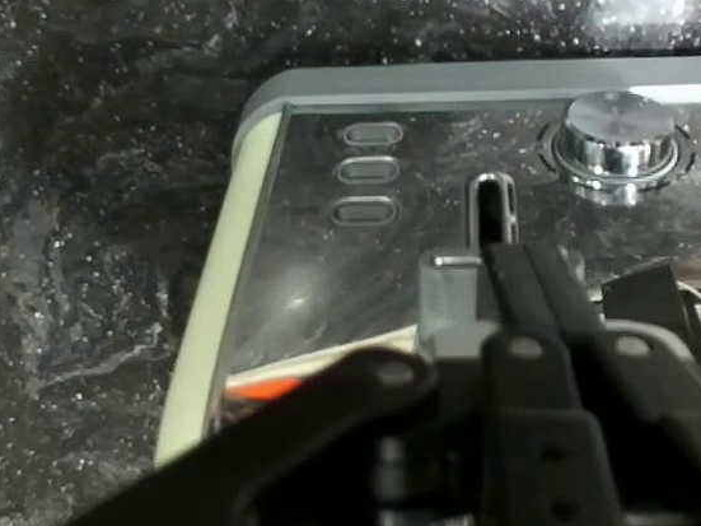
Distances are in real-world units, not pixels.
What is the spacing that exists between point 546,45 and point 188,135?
116 mm

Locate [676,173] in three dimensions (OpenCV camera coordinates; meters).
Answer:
(0.084, -0.023, 0.240)

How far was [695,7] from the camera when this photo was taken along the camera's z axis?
26.8 centimetres

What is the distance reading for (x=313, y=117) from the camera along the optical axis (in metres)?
0.257

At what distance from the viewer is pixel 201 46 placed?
0.280 m

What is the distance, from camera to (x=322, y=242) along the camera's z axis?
0.228 meters

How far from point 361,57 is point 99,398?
18.8 centimetres

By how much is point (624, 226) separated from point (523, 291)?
0.098m

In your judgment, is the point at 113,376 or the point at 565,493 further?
the point at 113,376

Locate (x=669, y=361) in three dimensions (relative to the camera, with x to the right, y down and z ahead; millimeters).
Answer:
(42, 13, 125)

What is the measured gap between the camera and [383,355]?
0.402 feet

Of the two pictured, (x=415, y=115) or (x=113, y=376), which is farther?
(x=113, y=376)

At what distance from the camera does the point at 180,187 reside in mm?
313

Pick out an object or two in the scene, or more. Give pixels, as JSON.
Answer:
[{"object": "lever", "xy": [456, 306]}]

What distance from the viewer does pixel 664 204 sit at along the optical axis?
236mm

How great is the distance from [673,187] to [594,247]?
29mm

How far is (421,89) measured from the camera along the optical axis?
260 mm
